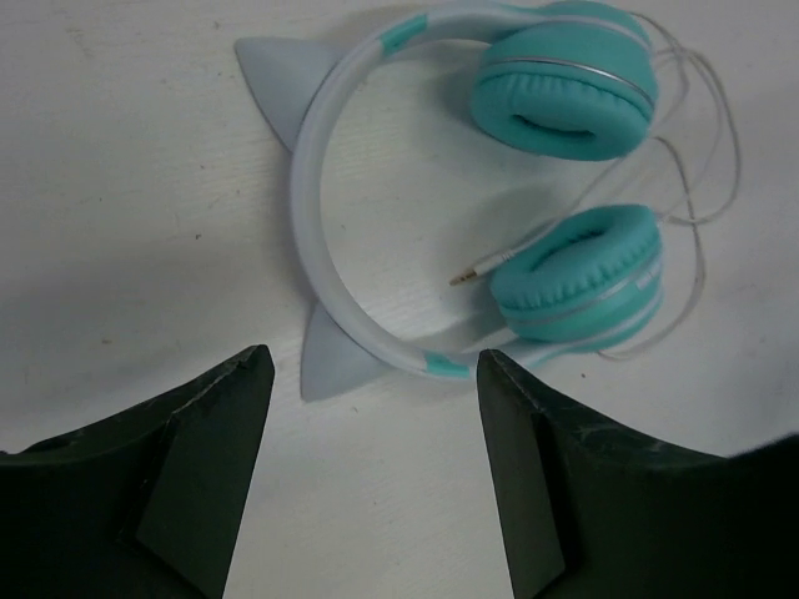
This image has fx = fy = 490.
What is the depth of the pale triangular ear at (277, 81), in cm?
20.1
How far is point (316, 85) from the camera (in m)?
0.22
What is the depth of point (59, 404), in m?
0.20
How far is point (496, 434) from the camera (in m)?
0.12
